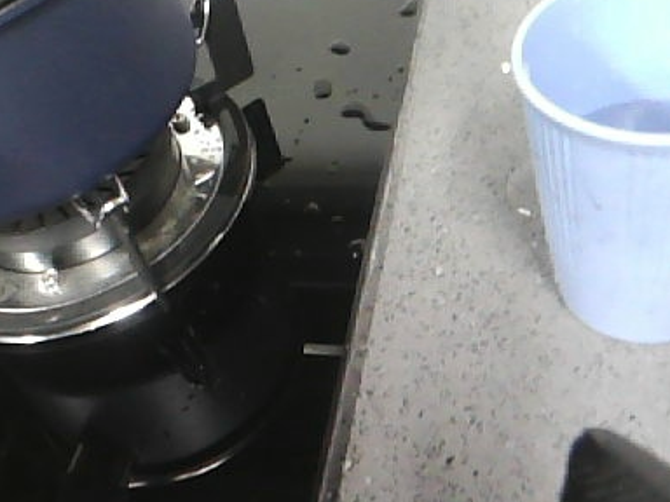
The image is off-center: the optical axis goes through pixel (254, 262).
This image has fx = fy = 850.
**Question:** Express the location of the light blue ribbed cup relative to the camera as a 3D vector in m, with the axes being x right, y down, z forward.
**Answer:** (0.133, -0.064, 0.282)

